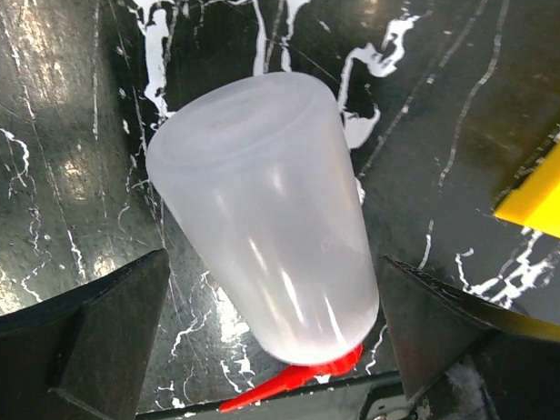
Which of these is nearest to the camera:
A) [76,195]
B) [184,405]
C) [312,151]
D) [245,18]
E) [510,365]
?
[510,365]

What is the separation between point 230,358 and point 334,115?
177mm

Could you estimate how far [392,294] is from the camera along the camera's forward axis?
0.419ft

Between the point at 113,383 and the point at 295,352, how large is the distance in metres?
0.070

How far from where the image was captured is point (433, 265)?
212mm

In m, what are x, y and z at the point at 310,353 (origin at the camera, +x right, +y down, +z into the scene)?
(0.012, 0.057, 0.141)

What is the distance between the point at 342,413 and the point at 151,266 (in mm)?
252

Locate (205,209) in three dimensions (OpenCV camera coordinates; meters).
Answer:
(-0.020, 0.000, 0.097)

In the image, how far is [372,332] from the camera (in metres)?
0.241

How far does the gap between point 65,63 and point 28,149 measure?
3.5 cm

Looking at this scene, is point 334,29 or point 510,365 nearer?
point 510,365

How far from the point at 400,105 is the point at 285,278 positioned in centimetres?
8.8

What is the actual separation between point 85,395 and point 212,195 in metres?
0.056

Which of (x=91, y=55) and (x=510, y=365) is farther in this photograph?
(x=91, y=55)

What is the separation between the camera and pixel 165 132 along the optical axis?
111 millimetres

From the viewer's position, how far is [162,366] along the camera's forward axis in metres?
0.213

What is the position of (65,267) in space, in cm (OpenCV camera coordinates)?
(-9.7, 2.6, 15.7)

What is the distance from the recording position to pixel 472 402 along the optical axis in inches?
3.02

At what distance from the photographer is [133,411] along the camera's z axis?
11.0cm

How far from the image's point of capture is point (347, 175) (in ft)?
0.368

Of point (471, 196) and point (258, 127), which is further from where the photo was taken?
point (471, 196)

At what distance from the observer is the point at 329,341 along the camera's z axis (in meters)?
0.138

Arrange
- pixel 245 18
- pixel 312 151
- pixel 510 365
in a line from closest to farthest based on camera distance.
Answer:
pixel 510 365
pixel 312 151
pixel 245 18
